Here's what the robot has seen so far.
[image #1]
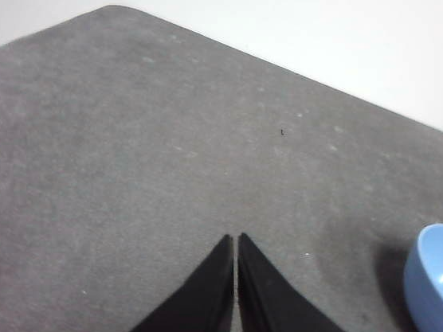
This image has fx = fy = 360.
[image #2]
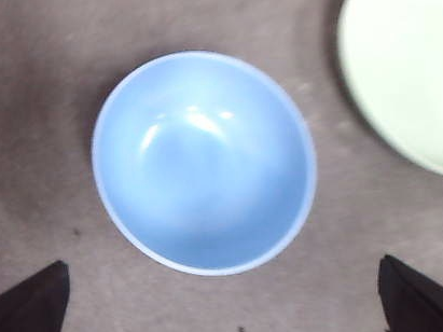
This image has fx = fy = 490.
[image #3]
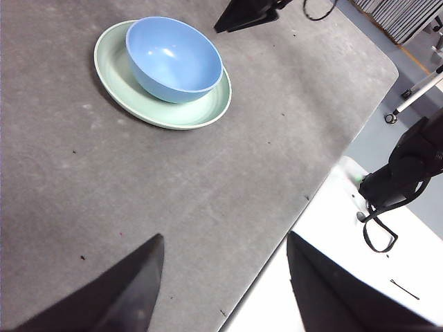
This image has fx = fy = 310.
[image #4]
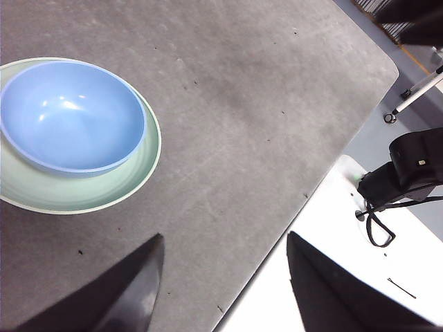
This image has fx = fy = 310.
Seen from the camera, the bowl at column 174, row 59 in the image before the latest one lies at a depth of 49.5 centimeters.
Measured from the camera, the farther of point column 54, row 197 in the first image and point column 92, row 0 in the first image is point column 92, row 0 in the first image.
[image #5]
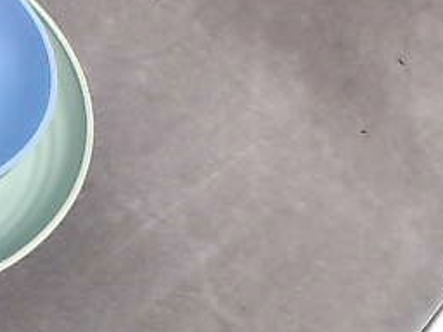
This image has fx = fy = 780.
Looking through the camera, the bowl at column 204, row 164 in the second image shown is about 34.0 centimeters away.
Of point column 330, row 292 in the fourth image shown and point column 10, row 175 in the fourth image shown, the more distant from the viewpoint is point column 10, row 175 in the fourth image shown.
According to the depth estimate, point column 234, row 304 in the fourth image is 35.5 centimeters from the camera.
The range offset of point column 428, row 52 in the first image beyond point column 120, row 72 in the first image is 19.1 centimeters.
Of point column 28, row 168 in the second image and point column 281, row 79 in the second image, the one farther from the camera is point column 281, row 79 in the second image.
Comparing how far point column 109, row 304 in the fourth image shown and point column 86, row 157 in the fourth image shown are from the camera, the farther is point column 86, row 157 in the fourth image shown.
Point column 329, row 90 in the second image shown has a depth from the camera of 39.3 centimeters.
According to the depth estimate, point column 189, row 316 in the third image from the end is 32.8 centimeters from the camera.
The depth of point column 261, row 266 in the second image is 34.2 centimeters.
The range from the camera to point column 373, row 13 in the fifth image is 56.8 centimeters.
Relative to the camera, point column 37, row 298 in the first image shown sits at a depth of 20.6 centimeters.
